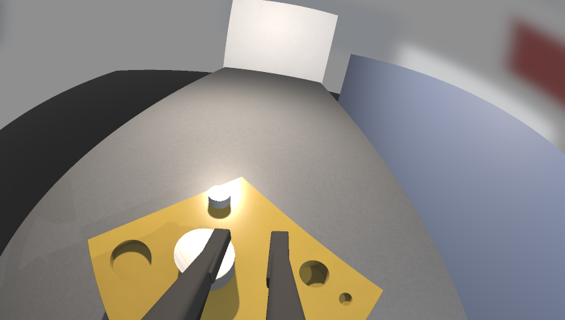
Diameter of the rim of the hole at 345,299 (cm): 1 cm
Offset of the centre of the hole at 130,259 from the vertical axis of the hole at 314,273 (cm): 14 cm
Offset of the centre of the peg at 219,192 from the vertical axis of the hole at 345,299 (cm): 14 cm
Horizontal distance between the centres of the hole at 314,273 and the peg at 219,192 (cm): 11 cm
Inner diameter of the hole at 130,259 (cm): 4 cm
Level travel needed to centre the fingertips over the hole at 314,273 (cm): 5 cm
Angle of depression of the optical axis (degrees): 32°
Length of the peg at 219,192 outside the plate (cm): 1 cm
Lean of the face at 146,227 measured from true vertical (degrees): 90°
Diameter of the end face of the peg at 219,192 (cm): 2 cm
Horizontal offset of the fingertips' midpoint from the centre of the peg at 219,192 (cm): 8 cm
